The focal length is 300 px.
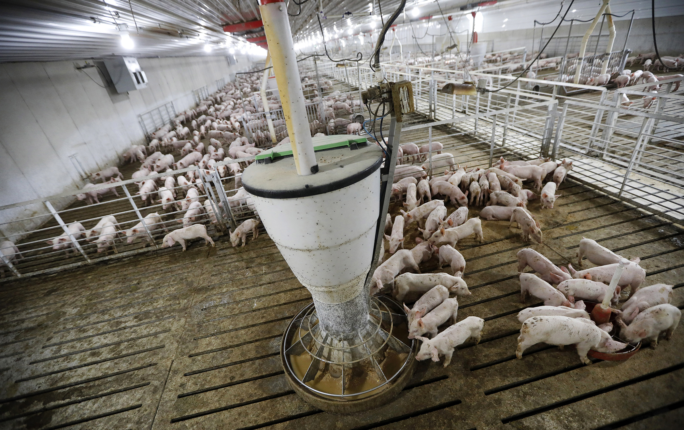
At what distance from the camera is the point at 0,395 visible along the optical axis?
3.40 meters

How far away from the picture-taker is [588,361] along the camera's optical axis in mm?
2850

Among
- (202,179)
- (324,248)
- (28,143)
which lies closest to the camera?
(324,248)

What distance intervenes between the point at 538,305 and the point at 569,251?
1.23m

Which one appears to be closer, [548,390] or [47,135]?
[548,390]

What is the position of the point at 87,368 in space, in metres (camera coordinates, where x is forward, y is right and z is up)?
(3.61, -3.12, -1.87)

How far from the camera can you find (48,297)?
16.2ft

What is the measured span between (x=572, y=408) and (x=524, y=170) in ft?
14.7

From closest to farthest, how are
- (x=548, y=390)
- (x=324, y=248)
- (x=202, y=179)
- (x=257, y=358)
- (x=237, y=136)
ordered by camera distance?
1. (x=324, y=248)
2. (x=548, y=390)
3. (x=257, y=358)
4. (x=202, y=179)
5. (x=237, y=136)

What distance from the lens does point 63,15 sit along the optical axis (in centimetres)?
545

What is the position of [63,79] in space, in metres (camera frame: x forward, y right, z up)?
(9.57, -9.04, 4.40)

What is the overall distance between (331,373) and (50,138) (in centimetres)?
1076

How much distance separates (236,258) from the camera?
5172mm

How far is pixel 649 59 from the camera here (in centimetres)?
1434

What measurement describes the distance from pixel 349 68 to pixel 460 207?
22.2 meters

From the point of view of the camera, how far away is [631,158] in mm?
4809

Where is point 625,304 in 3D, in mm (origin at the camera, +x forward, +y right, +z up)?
(3168, 3042, -959)

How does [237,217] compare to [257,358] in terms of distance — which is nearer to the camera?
[257,358]

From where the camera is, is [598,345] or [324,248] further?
[598,345]

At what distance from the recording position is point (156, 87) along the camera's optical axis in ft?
55.3

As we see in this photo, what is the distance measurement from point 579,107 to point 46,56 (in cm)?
1770

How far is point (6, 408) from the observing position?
10.6ft

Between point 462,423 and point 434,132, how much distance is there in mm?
8828
